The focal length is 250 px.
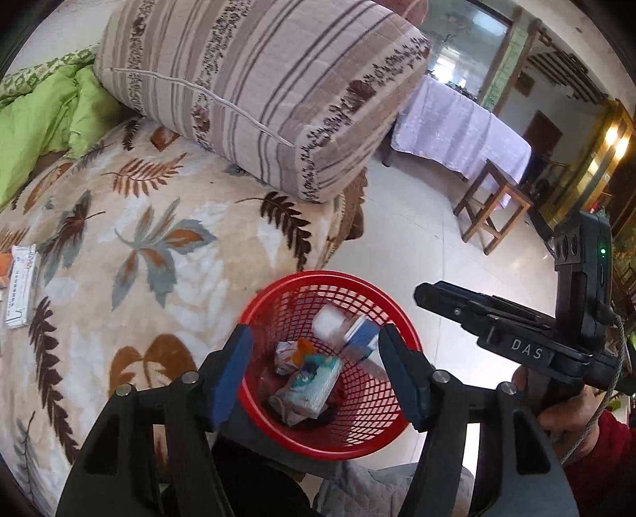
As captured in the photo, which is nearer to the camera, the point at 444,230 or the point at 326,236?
the point at 326,236

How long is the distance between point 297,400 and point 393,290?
705 millimetres

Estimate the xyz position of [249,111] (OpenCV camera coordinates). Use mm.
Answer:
(-93, -212, 281)

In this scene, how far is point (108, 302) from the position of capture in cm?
18.9

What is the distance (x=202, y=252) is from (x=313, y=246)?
0.545ft

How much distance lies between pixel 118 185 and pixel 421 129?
1.671 meters

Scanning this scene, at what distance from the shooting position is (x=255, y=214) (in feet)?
1.084

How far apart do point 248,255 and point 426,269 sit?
0.944 meters

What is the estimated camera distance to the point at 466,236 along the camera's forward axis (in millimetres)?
1277

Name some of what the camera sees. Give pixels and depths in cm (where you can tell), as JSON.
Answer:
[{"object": "striped cushion", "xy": [258, 92], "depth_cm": 25.9}, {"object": "teal snack pouch", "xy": [312, 383], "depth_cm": 28.7}, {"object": "red basket", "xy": [258, 402]}]

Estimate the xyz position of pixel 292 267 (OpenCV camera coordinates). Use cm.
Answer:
(-3.1, 0.3, 31.9)

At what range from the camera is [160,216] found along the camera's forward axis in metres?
0.284

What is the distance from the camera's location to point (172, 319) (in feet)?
0.688

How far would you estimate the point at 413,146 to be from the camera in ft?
4.800

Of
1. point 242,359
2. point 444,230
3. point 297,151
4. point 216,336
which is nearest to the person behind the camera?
point 242,359

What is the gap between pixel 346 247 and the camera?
983 millimetres

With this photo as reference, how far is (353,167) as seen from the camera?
0.314 metres

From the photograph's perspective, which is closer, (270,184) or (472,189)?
(270,184)
